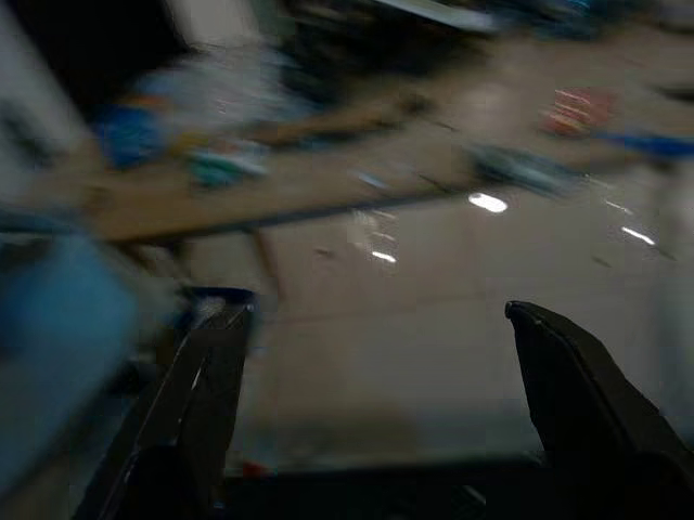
the spot at pixel 190,399 range from camera = 7 cm
camera-to-spot at pixel 295,167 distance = 45 cm
farther from camera (the spot at pixel 205,403 vs the spot at pixel 459,195) = the spot at pixel 459,195
distance from camera to the spot at pixel 621,438 = 7 cm
the spot at pixel 473,146 distance to camera = 40 cm
